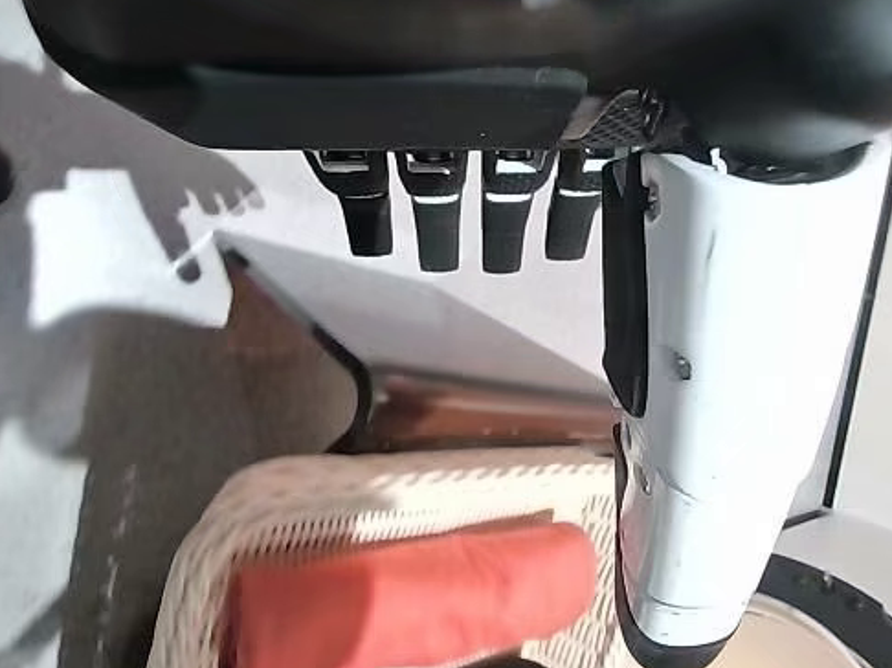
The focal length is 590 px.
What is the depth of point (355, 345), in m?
0.325
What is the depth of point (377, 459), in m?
0.265
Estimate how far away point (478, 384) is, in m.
0.353
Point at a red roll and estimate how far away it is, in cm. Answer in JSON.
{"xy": [410, 613], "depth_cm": 28.8}
